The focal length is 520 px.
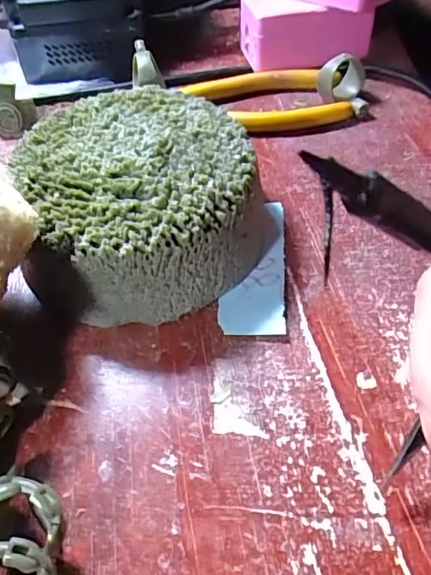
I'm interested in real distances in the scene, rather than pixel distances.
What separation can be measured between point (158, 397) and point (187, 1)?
0.794ft

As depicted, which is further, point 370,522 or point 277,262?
point 277,262

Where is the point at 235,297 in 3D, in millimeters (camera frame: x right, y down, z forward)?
(8, 4, 214)

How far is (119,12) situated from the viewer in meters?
0.29

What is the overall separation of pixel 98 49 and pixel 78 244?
178mm

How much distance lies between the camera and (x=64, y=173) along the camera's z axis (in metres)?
0.20

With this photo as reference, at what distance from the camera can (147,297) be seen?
0.636 ft

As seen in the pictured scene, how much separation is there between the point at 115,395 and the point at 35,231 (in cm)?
6.6

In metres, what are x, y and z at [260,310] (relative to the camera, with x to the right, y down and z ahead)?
(0.018, 0.009, 0.207)

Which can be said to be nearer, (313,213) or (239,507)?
(239,507)

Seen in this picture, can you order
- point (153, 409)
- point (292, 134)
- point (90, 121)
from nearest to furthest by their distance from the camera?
point (153, 409) < point (90, 121) < point (292, 134)

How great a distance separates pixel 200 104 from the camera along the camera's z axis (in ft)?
0.75

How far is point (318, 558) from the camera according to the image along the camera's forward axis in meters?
0.15

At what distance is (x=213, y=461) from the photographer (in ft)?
0.57

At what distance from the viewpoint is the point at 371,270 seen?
0.22m

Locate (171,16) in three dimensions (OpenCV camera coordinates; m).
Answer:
(-0.026, -0.163, 0.305)

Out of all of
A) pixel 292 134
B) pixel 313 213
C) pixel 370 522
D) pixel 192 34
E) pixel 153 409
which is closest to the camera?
pixel 370 522

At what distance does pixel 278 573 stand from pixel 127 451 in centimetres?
5.9

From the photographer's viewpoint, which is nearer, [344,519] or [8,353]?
[344,519]

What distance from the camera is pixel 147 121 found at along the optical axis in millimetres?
215

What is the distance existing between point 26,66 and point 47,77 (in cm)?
1.4

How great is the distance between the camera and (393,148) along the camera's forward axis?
10.52 inches

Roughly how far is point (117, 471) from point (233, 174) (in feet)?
0.38
